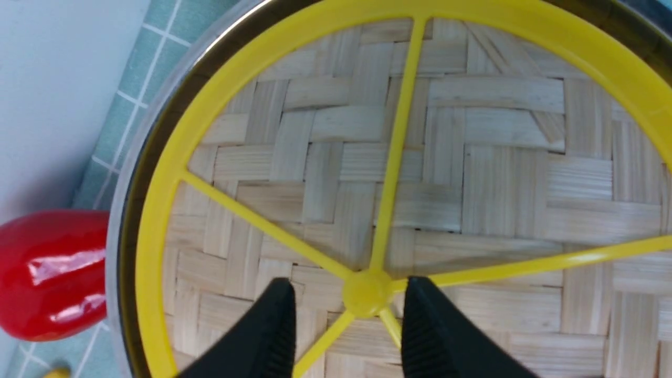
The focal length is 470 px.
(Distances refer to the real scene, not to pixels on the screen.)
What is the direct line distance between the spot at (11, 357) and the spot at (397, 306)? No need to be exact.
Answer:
308 mm
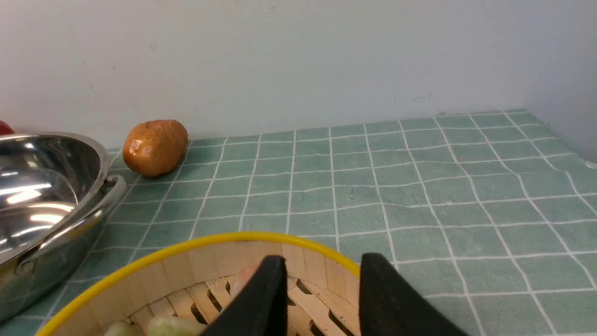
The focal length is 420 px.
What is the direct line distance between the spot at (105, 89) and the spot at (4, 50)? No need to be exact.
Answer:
125 mm
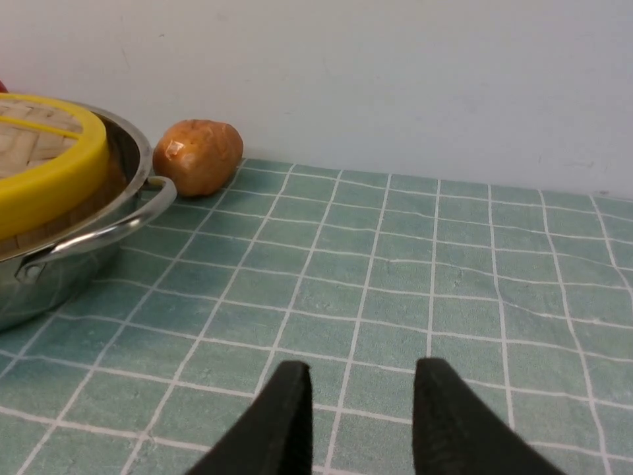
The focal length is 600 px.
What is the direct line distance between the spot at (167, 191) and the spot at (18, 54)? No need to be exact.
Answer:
340 mm
